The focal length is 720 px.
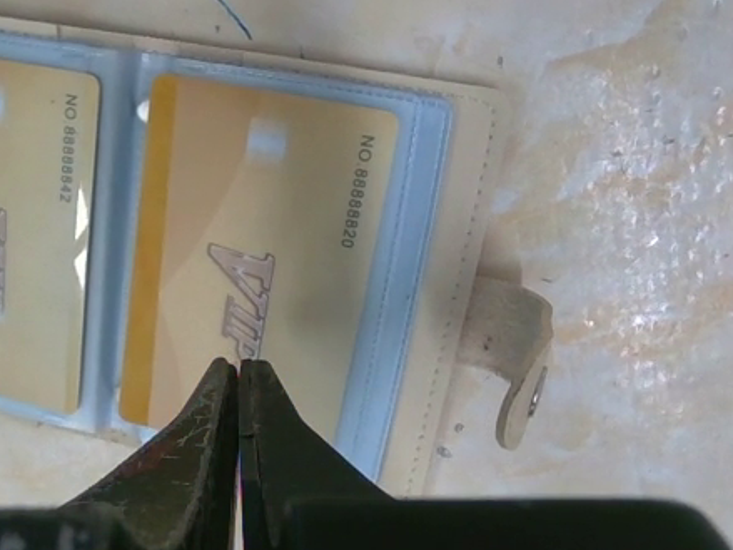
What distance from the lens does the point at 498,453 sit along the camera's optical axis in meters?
0.181

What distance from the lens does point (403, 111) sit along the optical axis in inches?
6.06

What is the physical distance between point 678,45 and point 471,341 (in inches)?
2.94

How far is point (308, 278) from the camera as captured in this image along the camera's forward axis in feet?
0.539

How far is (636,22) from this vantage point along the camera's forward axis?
152 millimetres

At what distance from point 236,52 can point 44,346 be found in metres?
0.087

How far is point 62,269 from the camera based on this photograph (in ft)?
0.552

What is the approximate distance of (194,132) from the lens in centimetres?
15.8

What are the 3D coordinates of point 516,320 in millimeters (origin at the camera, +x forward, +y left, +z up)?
(171, -33, -10)

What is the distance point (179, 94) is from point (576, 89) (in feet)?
0.277

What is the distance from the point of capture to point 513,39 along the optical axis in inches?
6.09

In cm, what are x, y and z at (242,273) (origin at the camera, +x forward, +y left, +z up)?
(16.7, 2.9, 0.0)

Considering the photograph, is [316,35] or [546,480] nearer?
[316,35]

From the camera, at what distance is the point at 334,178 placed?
157mm

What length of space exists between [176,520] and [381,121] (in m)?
0.105

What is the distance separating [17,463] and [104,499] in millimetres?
141

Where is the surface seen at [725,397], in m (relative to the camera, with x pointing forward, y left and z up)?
(0.173, -0.079, -0.027)

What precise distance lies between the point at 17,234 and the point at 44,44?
4.6 cm

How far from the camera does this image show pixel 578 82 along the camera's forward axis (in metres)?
0.156
